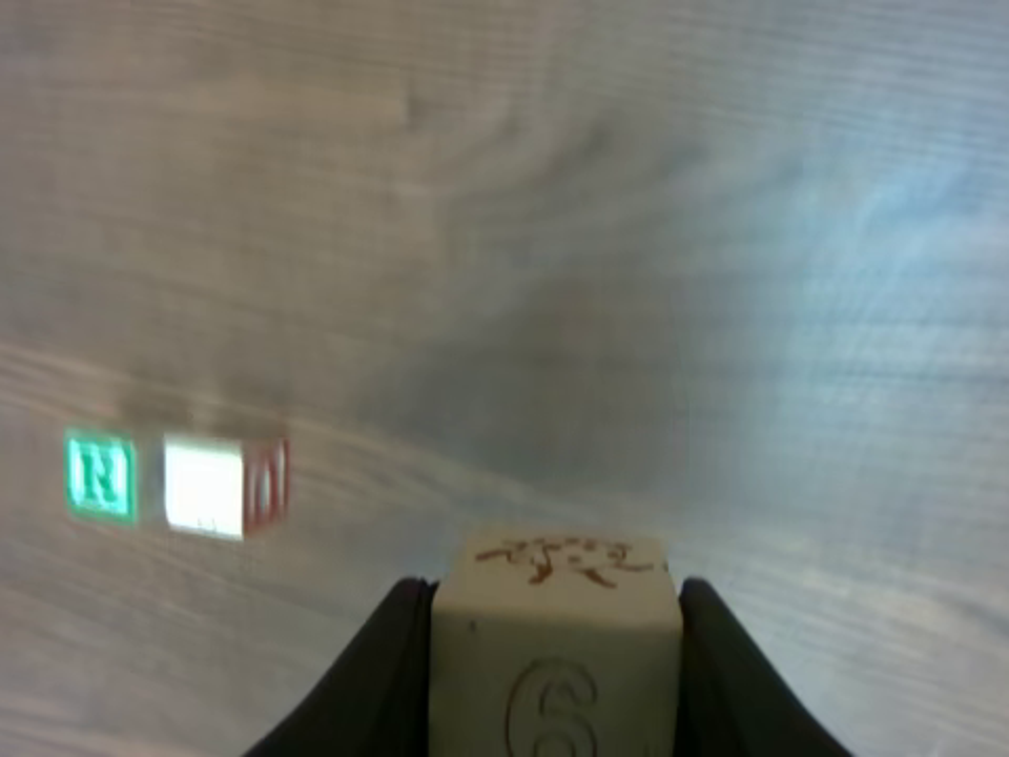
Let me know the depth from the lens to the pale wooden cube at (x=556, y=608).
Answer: 8.2 centimetres.
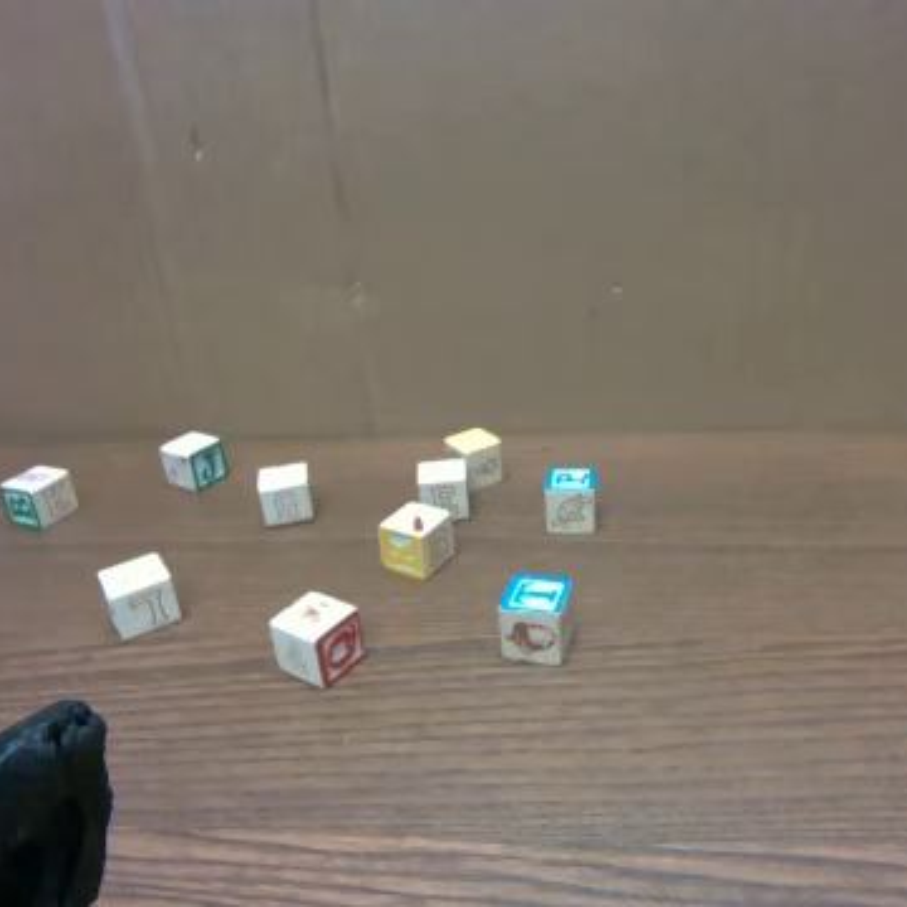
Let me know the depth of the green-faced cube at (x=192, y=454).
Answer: 56.7 centimetres.
